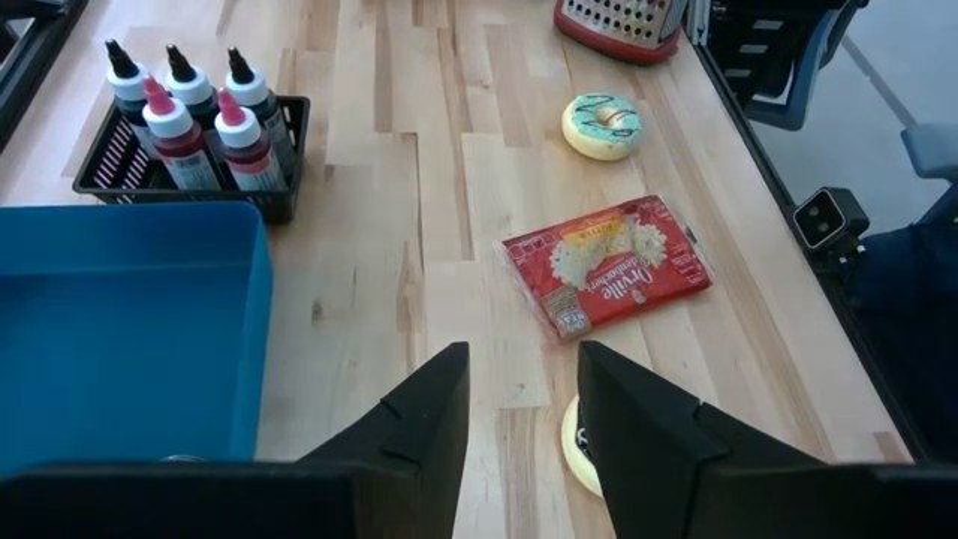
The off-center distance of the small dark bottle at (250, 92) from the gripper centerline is 183 mm left.
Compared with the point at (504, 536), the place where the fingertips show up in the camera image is higher.
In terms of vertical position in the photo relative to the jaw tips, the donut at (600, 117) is further up.
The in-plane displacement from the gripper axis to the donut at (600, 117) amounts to 109 mm right and 37 mm up.
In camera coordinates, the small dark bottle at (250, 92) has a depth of 357 mm.
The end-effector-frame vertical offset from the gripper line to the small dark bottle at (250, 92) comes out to 60 mm up.
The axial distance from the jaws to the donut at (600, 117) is 422 mm.
